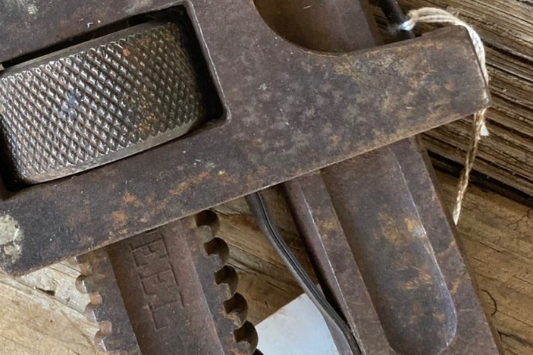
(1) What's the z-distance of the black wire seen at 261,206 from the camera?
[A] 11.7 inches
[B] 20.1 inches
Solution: [A]
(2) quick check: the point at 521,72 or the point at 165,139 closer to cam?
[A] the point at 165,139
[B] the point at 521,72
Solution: [A]
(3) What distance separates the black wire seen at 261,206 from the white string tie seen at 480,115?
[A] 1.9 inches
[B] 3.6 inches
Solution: [A]
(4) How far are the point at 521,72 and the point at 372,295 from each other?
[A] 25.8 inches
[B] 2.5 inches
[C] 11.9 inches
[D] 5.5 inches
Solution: [B]
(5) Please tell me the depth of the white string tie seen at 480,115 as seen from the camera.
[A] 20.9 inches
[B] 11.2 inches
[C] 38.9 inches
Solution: [B]
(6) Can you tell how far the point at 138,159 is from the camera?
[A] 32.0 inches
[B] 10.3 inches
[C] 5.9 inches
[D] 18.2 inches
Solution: [B]
